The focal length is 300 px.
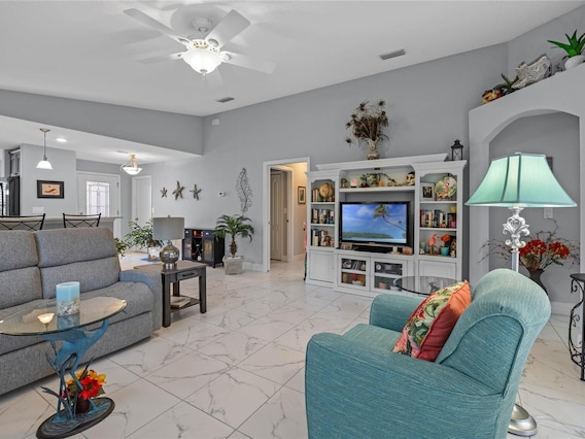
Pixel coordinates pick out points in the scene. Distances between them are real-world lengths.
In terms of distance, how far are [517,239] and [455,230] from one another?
2060 millimetres

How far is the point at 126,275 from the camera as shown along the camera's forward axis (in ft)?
10.3

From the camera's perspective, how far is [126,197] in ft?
29.4

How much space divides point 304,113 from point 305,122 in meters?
0.15

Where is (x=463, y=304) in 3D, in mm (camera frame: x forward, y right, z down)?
(1344, 792, 391)

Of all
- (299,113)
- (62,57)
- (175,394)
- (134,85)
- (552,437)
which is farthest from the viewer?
(299,113)

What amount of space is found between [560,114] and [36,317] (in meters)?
5.07

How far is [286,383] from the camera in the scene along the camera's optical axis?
2.16m

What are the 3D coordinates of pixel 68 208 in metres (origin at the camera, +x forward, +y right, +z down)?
(6.58, -4.76, -0.23)

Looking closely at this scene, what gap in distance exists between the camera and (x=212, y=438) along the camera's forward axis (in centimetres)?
167

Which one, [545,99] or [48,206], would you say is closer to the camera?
[545,99]

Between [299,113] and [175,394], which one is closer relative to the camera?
[175,394]

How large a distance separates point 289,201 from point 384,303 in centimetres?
516

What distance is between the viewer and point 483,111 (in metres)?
3.53

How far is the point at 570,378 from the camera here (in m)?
2.15

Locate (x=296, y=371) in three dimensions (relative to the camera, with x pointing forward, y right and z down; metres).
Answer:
(2.32, 0.03, 1.18)

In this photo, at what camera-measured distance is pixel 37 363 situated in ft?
7.04

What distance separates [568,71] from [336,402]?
3502 mm

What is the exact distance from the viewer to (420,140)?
4239mm

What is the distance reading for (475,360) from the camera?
1.06 metres

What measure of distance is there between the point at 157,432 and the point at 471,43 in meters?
4.93

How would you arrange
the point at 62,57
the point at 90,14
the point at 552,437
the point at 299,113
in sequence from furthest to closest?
the point at 299,113
the point at 62,57
the point at 90,14
the point at 552,437

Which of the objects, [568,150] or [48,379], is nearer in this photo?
[48,379]
